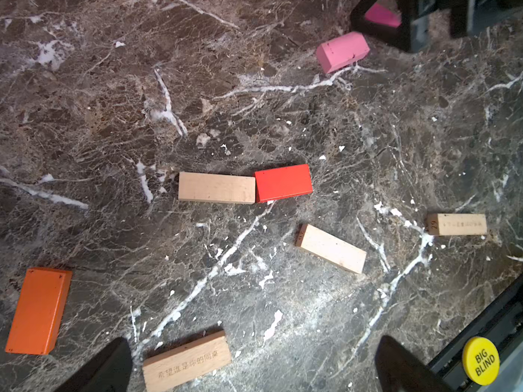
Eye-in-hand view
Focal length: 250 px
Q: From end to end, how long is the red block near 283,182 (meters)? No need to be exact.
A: 0.06 m, roughly.
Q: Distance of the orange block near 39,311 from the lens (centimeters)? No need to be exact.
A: It's about 20 cm away.
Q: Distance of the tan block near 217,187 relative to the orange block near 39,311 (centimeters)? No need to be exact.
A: Estimated: 17 cm.
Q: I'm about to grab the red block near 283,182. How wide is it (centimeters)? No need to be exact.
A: Around 3 cm across.
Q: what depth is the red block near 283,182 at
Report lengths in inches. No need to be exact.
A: 10 in.
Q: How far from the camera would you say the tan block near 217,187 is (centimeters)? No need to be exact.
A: Roughly 25 cm.
